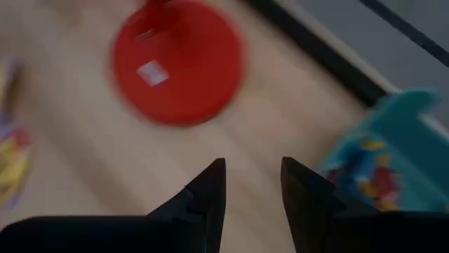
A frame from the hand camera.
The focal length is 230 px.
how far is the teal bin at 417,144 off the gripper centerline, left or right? right by 172 millimeters
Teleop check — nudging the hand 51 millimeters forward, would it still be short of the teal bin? yes
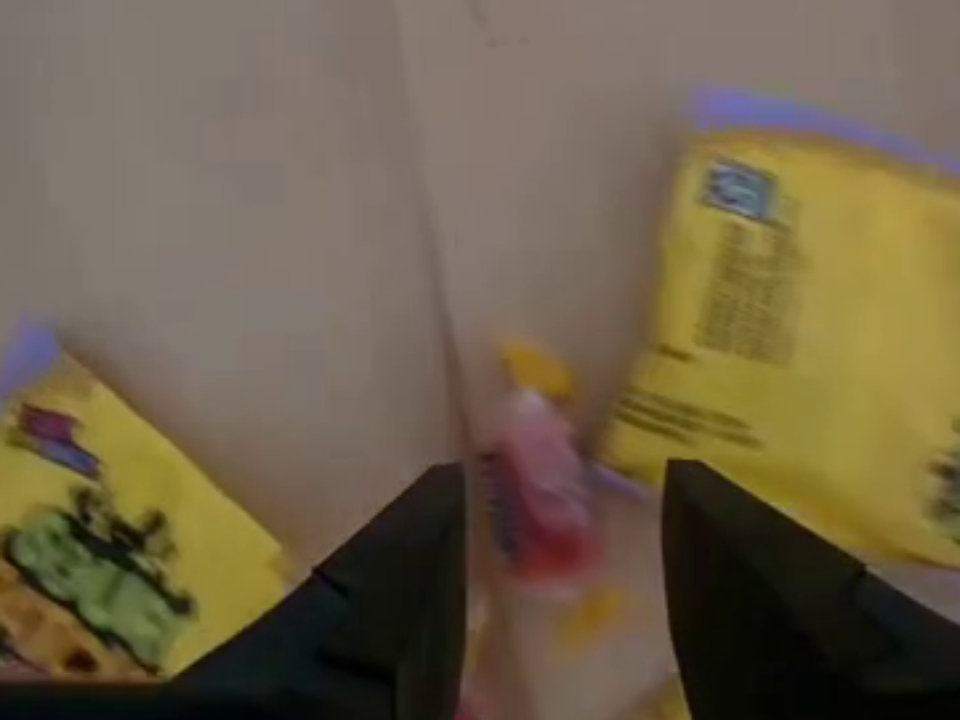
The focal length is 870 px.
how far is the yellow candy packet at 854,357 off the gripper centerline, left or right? right by 56 millimeters
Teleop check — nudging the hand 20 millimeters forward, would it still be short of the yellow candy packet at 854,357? yes
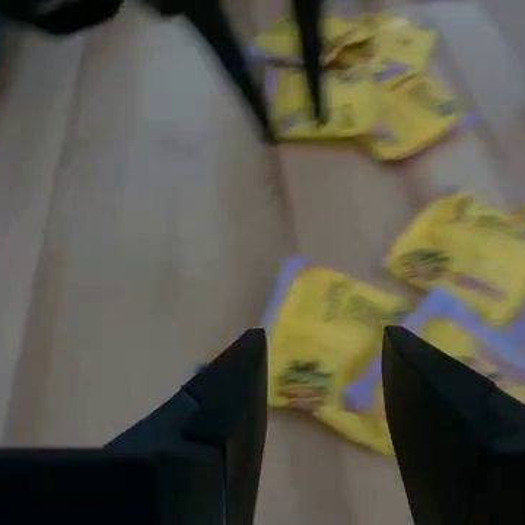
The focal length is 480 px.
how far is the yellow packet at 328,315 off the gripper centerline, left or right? right by 17 millimeters
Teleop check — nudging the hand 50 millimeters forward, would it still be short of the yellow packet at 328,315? yes
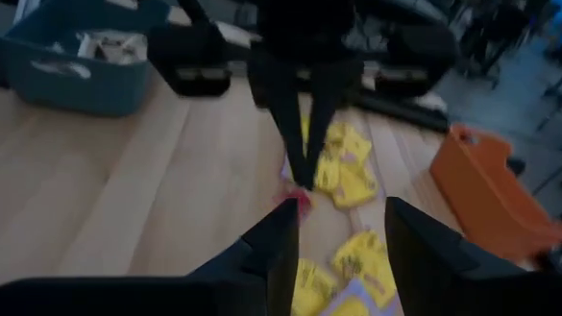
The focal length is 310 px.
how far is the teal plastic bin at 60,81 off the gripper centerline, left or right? left by 257 millimeters
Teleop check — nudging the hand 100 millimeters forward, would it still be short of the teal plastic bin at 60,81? yes
